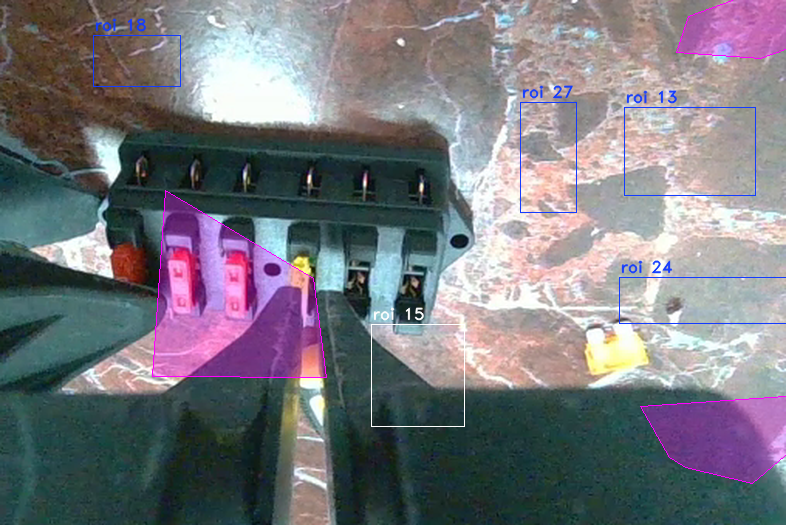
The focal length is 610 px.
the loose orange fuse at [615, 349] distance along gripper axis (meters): 0.017
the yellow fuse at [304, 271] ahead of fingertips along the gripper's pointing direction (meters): 0.010
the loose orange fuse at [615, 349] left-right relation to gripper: right
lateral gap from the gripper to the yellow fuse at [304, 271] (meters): 0.003 right
